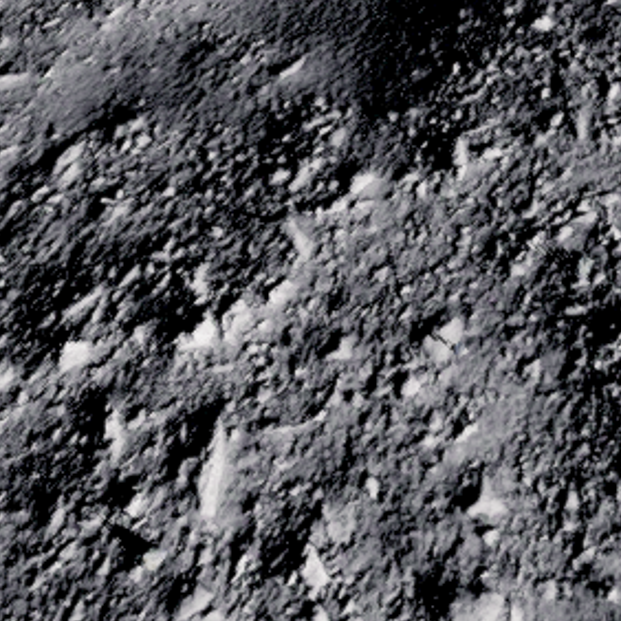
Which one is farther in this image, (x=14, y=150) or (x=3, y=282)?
(x=14, y=150)

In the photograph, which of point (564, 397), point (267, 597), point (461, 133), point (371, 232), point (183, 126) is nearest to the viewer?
point (267, 597)

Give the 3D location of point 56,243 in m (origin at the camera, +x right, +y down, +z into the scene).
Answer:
(-0.67, -0.18, 1.79)

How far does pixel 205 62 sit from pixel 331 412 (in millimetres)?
1188

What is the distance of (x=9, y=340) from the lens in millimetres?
1662

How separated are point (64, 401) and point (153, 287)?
0.33 meters

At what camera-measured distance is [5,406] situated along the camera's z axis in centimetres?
158

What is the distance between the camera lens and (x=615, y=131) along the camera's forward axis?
5.64 feet

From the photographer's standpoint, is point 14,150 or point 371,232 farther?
point 14,150

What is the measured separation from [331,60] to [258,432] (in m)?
1.11

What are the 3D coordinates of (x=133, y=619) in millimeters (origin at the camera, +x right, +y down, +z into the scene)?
(-326, 546, 1337)

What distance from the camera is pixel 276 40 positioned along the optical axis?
2068 mm

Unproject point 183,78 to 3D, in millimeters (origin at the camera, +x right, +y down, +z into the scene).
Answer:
(-389, -714, 2048)

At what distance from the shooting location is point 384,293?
1590 mm

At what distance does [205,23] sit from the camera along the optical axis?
7.11 feet

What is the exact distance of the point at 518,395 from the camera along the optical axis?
1.44 metres

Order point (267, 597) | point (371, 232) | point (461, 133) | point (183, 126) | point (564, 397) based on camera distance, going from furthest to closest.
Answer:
point (183, 126), point (461, 133), point (371, 232), point (564, 397), point (267, 597)

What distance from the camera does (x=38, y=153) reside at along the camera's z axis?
6.46 feet

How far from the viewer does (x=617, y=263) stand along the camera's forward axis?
1549mm

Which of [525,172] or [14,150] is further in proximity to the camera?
[14,150]

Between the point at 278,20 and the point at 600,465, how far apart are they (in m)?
1.53

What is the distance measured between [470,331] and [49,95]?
1.47m

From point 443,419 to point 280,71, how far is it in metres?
1.12
